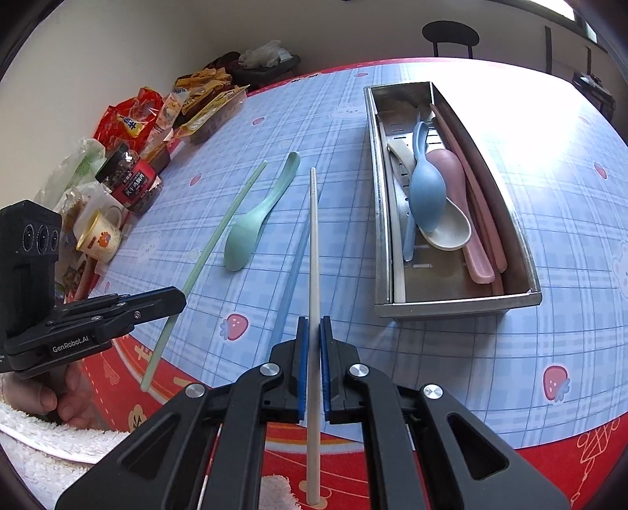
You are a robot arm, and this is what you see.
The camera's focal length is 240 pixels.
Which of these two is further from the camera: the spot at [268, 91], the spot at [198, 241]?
spot at [268, 91]

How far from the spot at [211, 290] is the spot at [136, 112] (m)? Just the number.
0.791

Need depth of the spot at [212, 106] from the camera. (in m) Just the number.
0.462

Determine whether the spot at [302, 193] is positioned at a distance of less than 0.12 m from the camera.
No.

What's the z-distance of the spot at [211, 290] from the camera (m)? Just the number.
0.224

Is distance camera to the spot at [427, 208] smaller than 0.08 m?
No.

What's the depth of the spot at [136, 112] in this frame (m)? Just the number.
0.534

